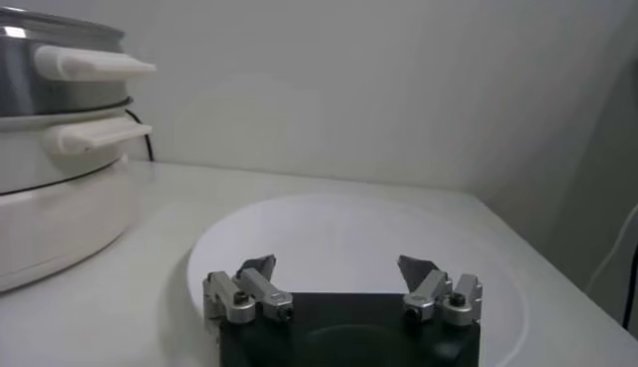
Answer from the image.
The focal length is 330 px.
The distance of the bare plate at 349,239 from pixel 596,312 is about 26.3 cm.
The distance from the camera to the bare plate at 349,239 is 41.0 cm.
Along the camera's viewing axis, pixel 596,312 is 32.5 cm out.
